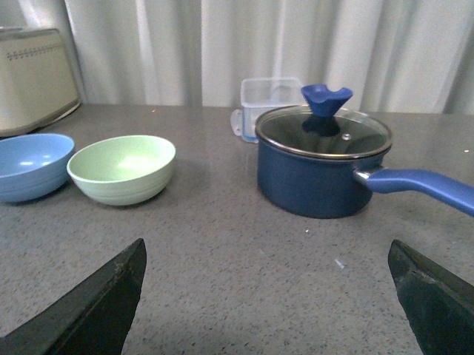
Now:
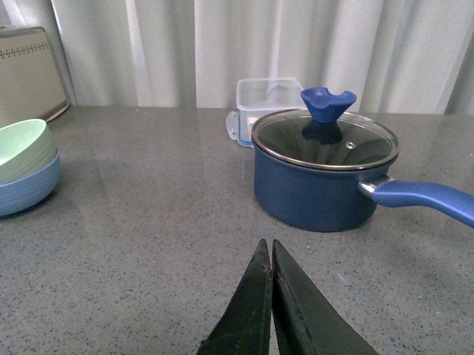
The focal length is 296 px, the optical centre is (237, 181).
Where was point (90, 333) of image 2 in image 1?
hidden
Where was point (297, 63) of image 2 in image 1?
[299, 64]
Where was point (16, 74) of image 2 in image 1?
[33, 73]
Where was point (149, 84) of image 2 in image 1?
[157, 84]
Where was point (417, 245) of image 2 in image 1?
[409, 231]
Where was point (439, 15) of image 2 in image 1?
out of view
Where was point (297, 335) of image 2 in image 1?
on the gripper
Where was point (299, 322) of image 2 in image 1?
on the gripper
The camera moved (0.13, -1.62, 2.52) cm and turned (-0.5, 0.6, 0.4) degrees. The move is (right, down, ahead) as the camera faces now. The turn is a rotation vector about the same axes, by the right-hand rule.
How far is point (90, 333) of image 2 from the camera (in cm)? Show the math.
In image 1: hidden, so can't triangulate
Estimated depth: about 23.3 cm
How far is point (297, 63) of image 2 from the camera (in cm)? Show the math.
In image 1: (299, 64)
Lens distortion: small
Without the rotation = (299, 64) rotated by (0.5, -0.6, -0.4) degrees = (295, 61)
Disparity in x = 295 - 297 = -2 px, too small to triangulate
Estimated depth: about 64.8 cm
